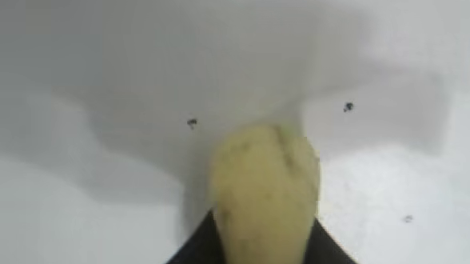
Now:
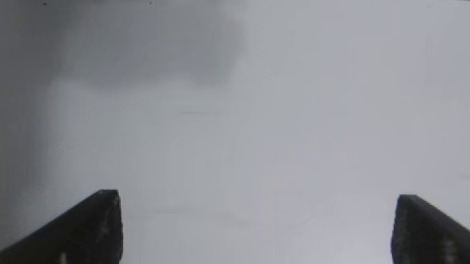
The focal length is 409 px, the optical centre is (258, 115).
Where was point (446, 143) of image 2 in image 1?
out of view
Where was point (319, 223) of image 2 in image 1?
out of view
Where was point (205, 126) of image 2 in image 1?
out of view
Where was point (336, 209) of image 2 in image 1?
out of view
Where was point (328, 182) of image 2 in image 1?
out of view
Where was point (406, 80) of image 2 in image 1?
out of view
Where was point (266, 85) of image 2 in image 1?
out of view
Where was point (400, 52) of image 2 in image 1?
out of view
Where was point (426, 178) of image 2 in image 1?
out of view
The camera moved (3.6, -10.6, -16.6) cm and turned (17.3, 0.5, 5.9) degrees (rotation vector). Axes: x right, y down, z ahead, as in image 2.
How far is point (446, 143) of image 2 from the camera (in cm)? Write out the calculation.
Match in image 1: out of view, so can't triangulate
Depth by eye ≈ 31.5 cm
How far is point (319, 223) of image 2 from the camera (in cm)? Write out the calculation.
Match in image 1: out of view, so can't triangulate
Depth by eye ≈ 31.0 cm
